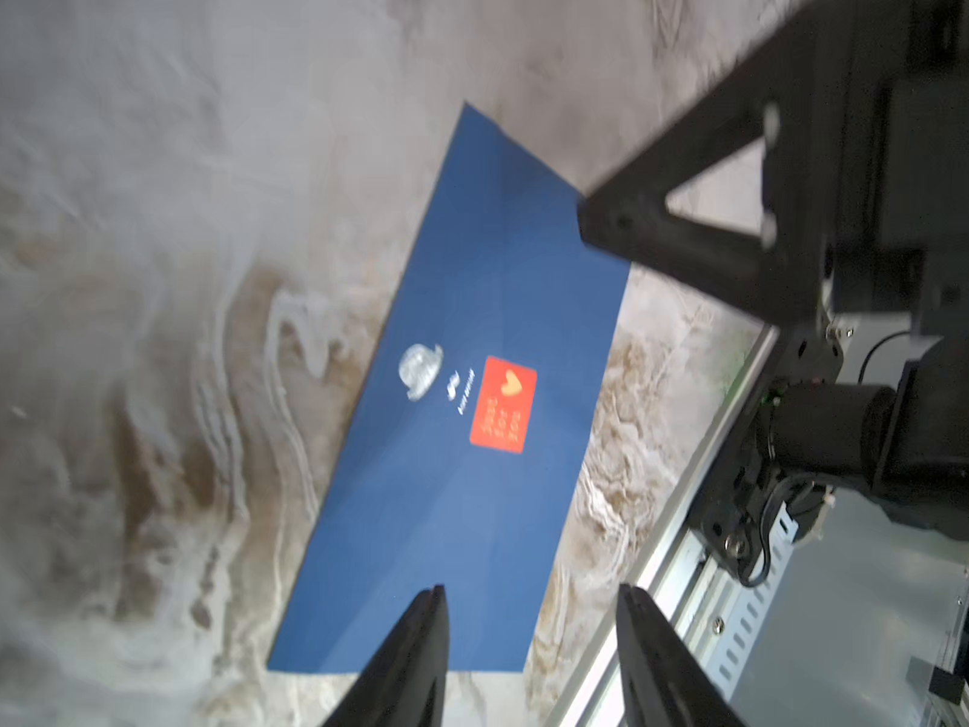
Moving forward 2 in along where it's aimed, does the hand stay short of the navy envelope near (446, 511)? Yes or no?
yes
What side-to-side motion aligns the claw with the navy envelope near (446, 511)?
left 0.037 m
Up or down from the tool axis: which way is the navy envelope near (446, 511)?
down
